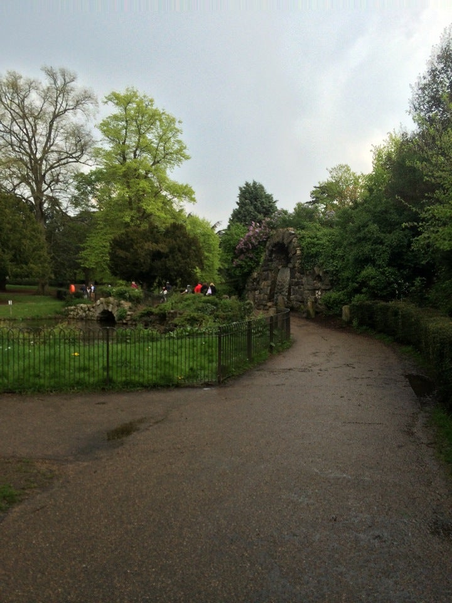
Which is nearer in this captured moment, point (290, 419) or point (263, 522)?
point (263, 522)

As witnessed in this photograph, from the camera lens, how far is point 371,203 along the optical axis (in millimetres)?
20516

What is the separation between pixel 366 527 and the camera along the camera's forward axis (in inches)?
156

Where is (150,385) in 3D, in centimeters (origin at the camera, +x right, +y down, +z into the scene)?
(-150, 169, 966)

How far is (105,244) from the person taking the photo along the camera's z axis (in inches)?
1436

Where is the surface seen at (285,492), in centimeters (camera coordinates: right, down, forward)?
(58, 184, 463)

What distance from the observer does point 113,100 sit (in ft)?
118

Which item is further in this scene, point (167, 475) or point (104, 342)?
point (104, 342)

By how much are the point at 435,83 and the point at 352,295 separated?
32.1ft

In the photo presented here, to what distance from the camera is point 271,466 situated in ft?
17.5

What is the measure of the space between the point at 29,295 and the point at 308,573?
4223 centimetres

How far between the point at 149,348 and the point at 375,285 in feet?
39.5

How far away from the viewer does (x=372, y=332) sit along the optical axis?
59.7ft

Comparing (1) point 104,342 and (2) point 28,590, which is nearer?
(2) point 28,590

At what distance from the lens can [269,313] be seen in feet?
70.8

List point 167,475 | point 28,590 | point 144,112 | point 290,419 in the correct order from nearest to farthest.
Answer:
point 28,590 < point 167,475 < point 290,419 < point 144,112

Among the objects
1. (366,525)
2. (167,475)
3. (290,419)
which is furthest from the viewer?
(290,419)

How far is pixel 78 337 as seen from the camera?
10.5 meters

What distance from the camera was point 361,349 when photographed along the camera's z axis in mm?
14695

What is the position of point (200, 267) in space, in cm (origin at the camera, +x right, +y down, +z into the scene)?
(-171, -230, 3241)

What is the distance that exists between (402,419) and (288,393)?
7.50 feet

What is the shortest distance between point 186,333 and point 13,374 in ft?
12.1

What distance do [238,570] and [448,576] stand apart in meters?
1.44
